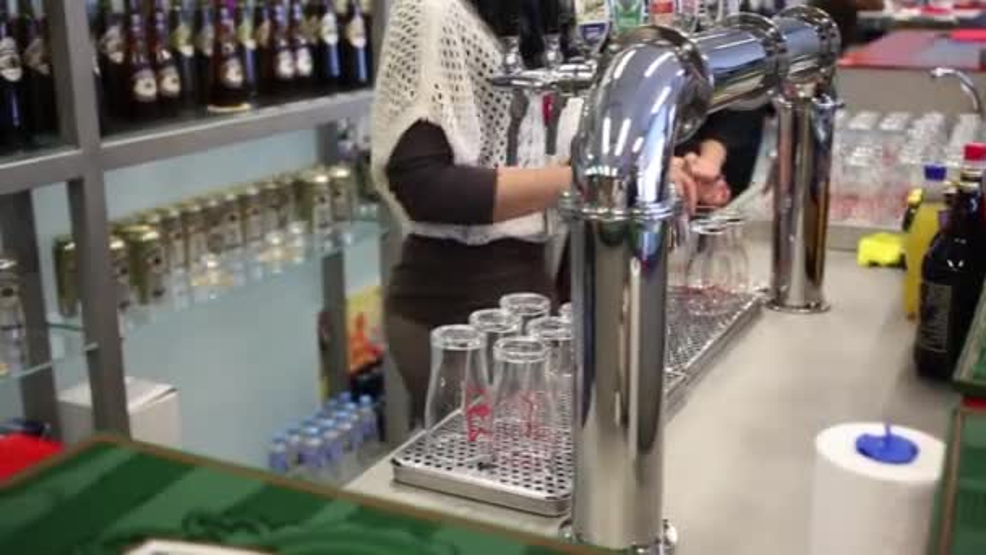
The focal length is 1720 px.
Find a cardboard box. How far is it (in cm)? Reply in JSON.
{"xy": [140, 408], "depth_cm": 340.3}
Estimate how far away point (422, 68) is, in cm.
271.1
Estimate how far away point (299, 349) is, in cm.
447.1
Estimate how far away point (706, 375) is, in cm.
244.1
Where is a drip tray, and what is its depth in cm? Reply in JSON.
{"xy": [560, 482], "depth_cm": 207.8}
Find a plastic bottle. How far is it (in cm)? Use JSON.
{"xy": [923, 232], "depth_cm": 260.8}
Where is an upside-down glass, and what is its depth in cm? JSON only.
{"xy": [459, 398], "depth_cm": 219.9}
